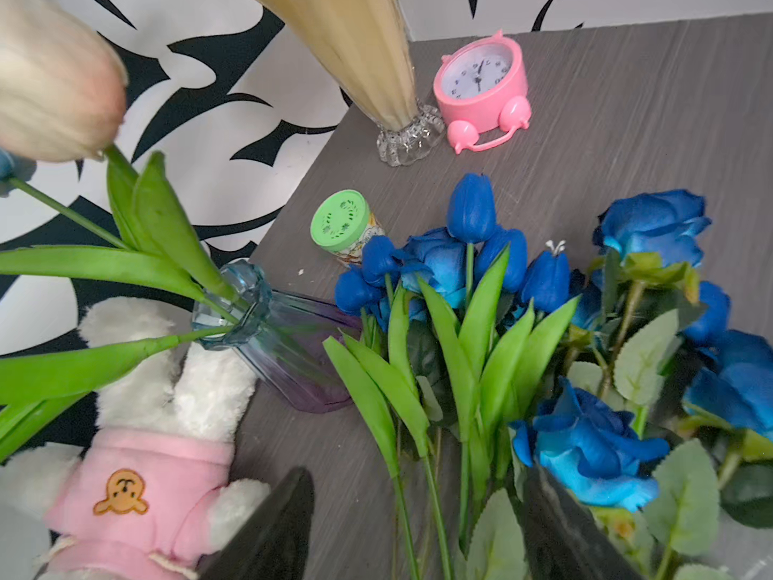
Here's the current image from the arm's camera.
A robot reported the plush bunny as the less distant object compared with the deep-blue fabric rose seen at x=759, y=391. Was that report accurate?

No

A vertical line sweeps across the photo from right to left. Which does it reach last, the deep-blue fabric rose seen at x=759, y=391 or the purple vase?

The purple vase

If a background remover erased everything farther away than the nearer of the deep-blue fabric rose seen at x=759, y=391 and the plush bunny, would the deep-blue fabric rose seen at x=759, y=391 be erased?

No

Would a small move of the gripper to the camera's right take it farther from the purple vase?

Yes

From the camera's perspective, is 'to the right of the plush bunny' a wrong description of where the deep-blue fabric rose seen at x=759, y=391 is?

No

Going by the picture, should the plush bunny be shifted right or left to make it more off-centre?

Left

